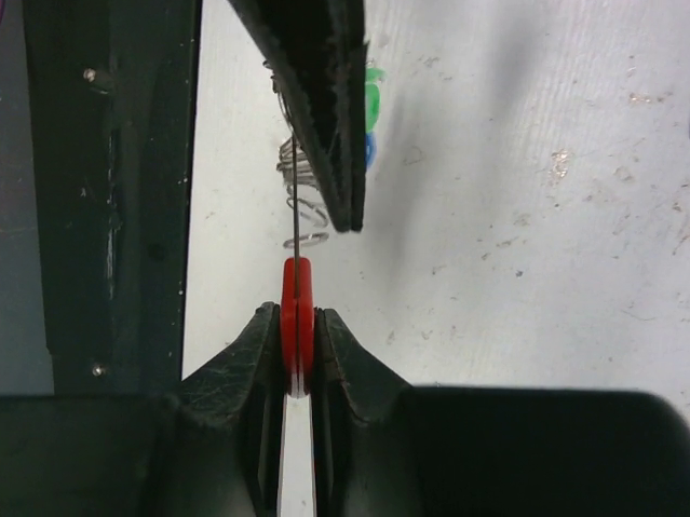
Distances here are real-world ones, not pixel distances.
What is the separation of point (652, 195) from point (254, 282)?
246mm

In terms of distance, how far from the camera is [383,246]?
305 mm

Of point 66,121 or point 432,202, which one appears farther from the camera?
point 66,121

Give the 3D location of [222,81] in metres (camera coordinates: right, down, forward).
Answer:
(-0.078, -0.114, 0.294)

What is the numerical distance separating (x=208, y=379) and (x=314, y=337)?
0.04 meters

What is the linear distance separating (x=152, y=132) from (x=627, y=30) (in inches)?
11.19

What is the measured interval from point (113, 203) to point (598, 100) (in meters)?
0.32

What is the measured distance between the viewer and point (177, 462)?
3.9 cm

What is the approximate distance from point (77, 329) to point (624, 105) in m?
0.42

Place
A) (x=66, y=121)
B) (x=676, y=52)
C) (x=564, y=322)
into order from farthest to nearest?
(x=66, y=121) → (x=564, y=322) → (x=676, y=52)

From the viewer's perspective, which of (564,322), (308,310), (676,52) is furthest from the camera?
(564,322)

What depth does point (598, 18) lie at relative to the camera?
24.4 centimetres

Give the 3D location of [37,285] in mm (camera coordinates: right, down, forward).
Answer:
(-264, 23, 381)

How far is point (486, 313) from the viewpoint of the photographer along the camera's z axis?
304mm

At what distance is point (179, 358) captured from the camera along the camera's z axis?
1.216 ft

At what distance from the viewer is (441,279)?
303 mm

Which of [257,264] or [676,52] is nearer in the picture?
[676,52]

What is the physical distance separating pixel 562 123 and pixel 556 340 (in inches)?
5.12

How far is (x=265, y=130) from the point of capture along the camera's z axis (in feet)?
0.98

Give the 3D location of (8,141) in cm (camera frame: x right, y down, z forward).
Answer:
(-26.3, -9.1, 34.3)

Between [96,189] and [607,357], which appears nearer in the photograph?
[607,357]

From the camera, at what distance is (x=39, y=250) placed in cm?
36.8

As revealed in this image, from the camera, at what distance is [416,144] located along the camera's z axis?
281 mm
